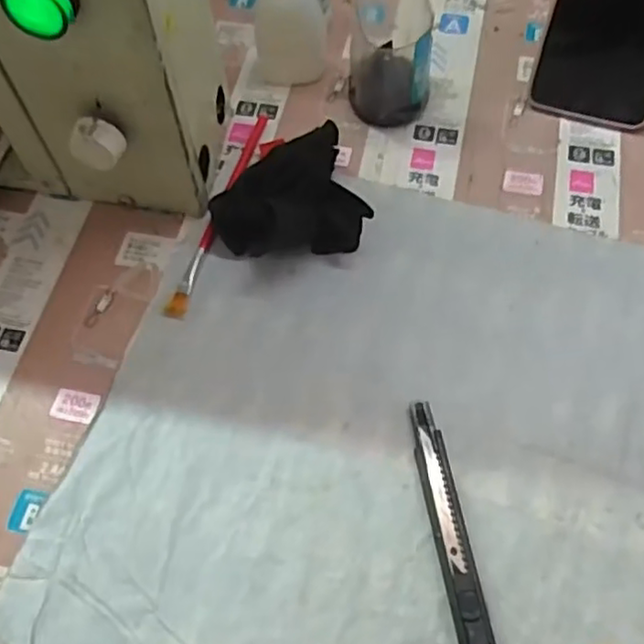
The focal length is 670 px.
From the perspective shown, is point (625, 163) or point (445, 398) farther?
point (625, 163)

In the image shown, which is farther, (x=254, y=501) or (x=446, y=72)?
(x=446, y=72)

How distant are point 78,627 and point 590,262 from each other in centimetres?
31.6

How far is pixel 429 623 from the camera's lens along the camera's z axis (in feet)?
0.947

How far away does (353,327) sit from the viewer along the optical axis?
1.165 feet

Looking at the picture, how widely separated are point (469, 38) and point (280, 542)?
35.9 cm

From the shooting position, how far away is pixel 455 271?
37.0cm

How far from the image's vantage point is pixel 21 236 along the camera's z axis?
395mm

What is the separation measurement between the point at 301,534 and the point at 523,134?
280mm

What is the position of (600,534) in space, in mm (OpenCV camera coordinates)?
(127, 97, 303)

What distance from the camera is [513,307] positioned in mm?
357

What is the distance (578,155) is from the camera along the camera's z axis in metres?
0.411

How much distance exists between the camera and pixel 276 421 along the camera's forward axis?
332 millimetres

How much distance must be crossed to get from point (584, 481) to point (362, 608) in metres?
0.119

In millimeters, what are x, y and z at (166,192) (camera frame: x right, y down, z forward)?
(-89, -74, 381)

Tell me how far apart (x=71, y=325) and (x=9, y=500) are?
3.79 inches

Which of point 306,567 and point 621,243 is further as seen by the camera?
point 621,243

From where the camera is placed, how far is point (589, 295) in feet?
1.184

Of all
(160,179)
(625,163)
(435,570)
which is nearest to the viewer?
(435,570)

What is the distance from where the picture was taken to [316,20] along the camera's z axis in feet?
1.390

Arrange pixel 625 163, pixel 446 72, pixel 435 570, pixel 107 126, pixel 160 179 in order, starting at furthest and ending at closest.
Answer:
pixel 446 72, pixel 625 163, pixel 160 179, pixel 107 126, pixel 435 570

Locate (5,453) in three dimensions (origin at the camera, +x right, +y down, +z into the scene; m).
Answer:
(-0.158, 0.065, 0.332)

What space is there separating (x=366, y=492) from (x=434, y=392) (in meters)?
0.061
